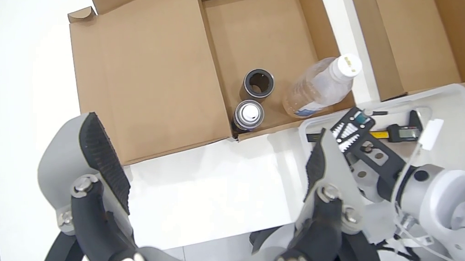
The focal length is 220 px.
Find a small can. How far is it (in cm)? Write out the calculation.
Position in the image: (249, 114)
Edge pixels: (234, 111), (259, 124)
Size in pixels = √((259 − 234)² + (124 − 111)²) = 28 px
True size ≈ 4.2 cm
Distance = focal length × true size / size in pixels = 220 × 4.2 / 28 = 33.0 cm
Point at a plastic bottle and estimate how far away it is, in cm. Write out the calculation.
Position in the image: (327, 82)
Edge pixels: (312, 65), (332, 104)
Size in pixels = √((332 − 312)² + (104 − 65)²) = 44 px
True size ≈ 6.1 cm
Distance = focal length × true size / size in pixels = 220 × 6.1 / 44 = 30.5 cm
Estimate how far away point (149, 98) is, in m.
0.392
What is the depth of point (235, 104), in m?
0.433
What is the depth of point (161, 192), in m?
0.413
